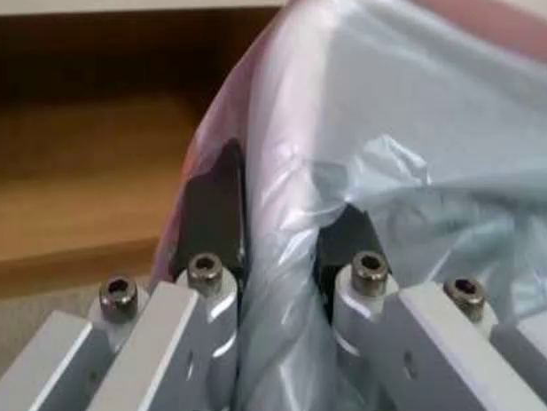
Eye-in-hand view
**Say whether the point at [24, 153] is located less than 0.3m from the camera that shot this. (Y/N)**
N

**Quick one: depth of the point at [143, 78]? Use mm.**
624mm

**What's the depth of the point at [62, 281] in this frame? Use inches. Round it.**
19in

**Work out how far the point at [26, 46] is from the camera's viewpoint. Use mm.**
594mm

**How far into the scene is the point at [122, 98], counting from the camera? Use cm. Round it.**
59cm

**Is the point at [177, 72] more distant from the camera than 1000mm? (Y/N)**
N

